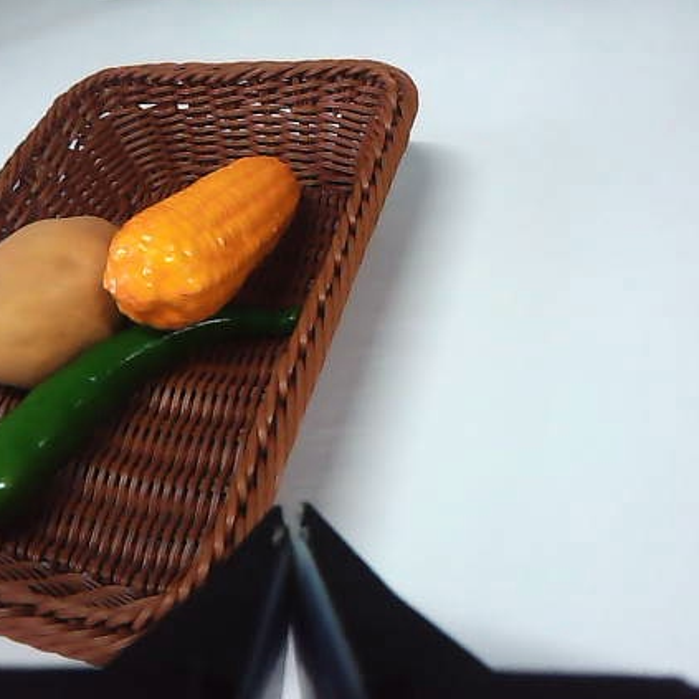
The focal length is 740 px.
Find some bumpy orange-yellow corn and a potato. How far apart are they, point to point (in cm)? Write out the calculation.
Bumpy orange-yellow corn: pixel (182, 258), depth ~ 28.3 cm
Potato: pixel (32, 304), depth ~ 29.8 cm
Gap across the image ~ 6.4 cm
Depth gap = 29.8 - 28.3 = 1.5 cm
Total distance = sqrt(gap across the image**2 + depth gap**2) = sqrt(6.4**2 + 1.5**2) = 6.6 cm
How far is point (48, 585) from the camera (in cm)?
24.3
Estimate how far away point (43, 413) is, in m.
0.289
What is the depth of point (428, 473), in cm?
29.5
